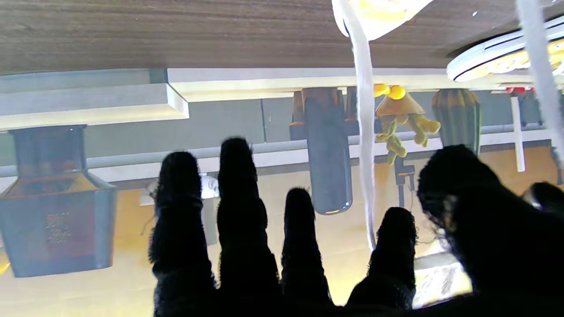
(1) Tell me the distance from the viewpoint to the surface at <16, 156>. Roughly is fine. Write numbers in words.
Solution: three hundred seventy millimetres
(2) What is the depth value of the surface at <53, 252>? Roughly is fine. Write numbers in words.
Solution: three hundred eighty-two millimetres
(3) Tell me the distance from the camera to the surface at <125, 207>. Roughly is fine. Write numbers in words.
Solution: four hundred ten millimetres
